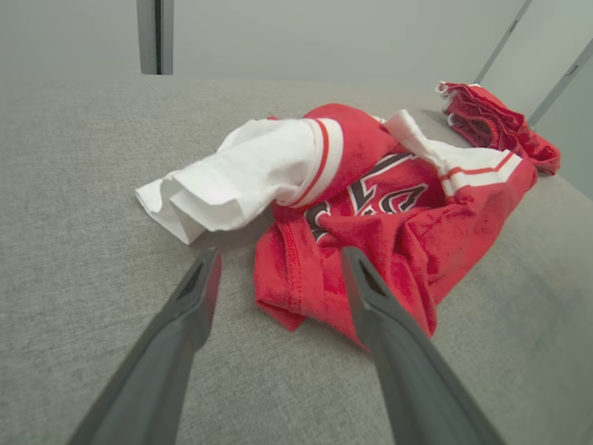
For this image, determine the depth of the point at (331, 286). Tell me briefly. The depth at the point at (331, 286) is 14.8 cm.
From this vantage point, how far off is the point at (424, 212)? Answer in a sentence. From the lens, the point at (424, 212) is about 17.5 cm away.
How far off is the point at (459, 215) from whoever took this picture? Tell me briefly. The depth at the point at (459, 215) is 17.2 cm.
How far are the point at (96, 134) and the point at (343, 422) from each other? Answer in a sentence. The distance separating the point at (96, 134) and the point at (343, 422) is roughly 25.1 cm.
I'd like to know which is nearer the camera: the point at (508, 30) or the point at (343, 422). Answer in a sentence. Between the point at (508, 30) and the point at (343, 422), the one closer to the camera is the point at (343, 422).
What distance is the point at (96, 134) from the camera at? Answer in a sentence. The distance between the lens and the point at (96, 134) is 22.4 cm.
Tell me how far into the scene the point at (83, 381) sits, measured from the camera. Answer in a sentence. From the viewpoint of this photo, the point at (83, 381) is 11.6 cm away.
